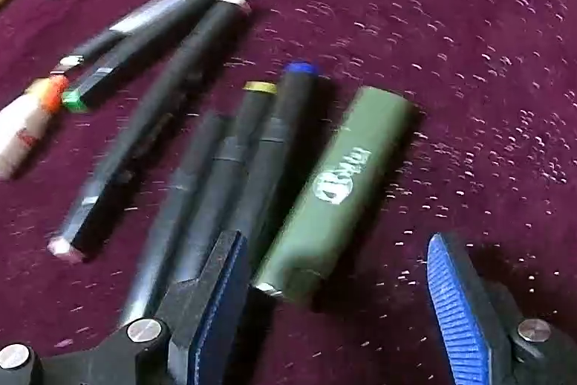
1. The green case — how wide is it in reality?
~21 millimetres
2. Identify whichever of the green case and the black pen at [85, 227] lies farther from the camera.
The black pen
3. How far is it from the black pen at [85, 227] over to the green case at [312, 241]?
~108 millimetres
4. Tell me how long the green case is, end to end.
~79 millimetres
